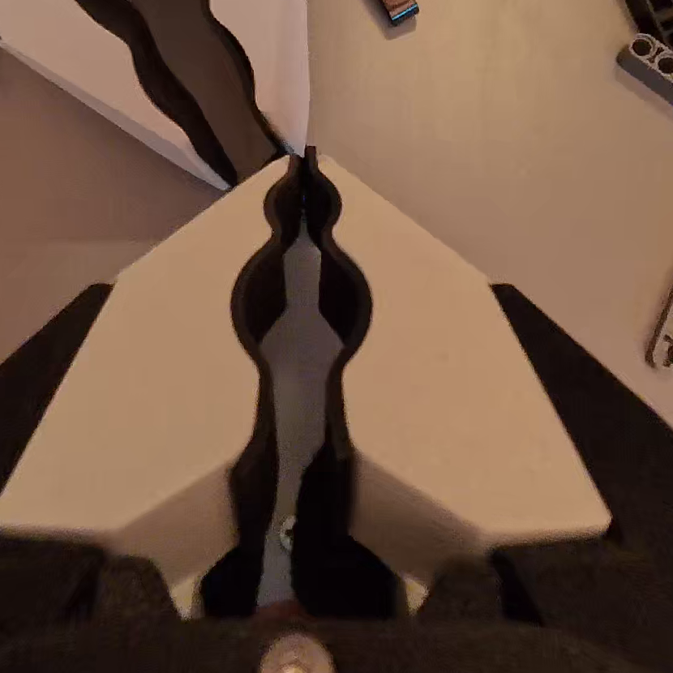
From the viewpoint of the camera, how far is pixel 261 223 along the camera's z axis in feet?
0.346

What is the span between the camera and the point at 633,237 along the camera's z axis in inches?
6.79

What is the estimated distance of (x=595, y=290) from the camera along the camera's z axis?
0.172m

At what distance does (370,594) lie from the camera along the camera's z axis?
0.170 m

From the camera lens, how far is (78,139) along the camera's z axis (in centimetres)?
17.4

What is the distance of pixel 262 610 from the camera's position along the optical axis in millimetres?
171

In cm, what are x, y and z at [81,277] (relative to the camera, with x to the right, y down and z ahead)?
(-7.0, -1.8, 17.3)

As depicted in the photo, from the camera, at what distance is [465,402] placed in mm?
80

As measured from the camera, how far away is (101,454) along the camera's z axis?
0.238 feet

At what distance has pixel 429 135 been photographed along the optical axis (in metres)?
0.173
